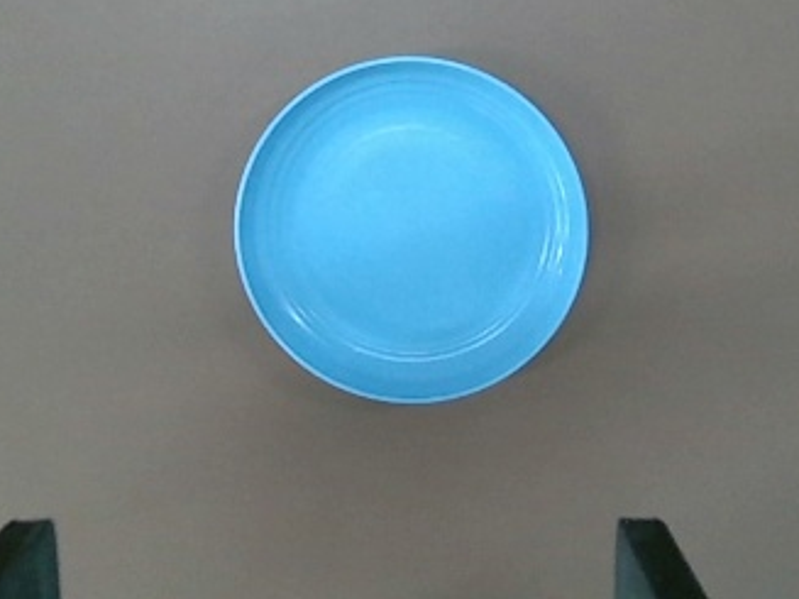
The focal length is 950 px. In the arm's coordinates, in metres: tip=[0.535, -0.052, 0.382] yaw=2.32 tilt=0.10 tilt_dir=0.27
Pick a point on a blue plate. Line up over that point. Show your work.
Blue plate: pixel (414, 231)
Spot straight below the gripper: (412, 169)
Gap right in the image ≈ 0.001 m
Gap up in the image ≈ -0.036 m
Image right, in the arm's axes = (cos(yaw), sin(yaw)) = (cos(2.32), sin(2.32)) = (-0.681, 0.732)
Image up, in the arm's axes = (-sin(yaw), cos(yaw)) = (-0.732, -0.681)
Move = gap right * image right + gap up * image up = 0.001 * (-0.681, 0.732) + (-0.036) * (-0.732, -0.681) = (0.026, 0.025) m
Target = tip + move = (0.535, -0.052) + (0.026, 0.025) = (0.561, -0.027) m
Length of the move = sqrt(0.026^2 + 0.025^2) = 0.036 m
Already lined up (within 0.02 m)? 0.036 >= 0.02, so no
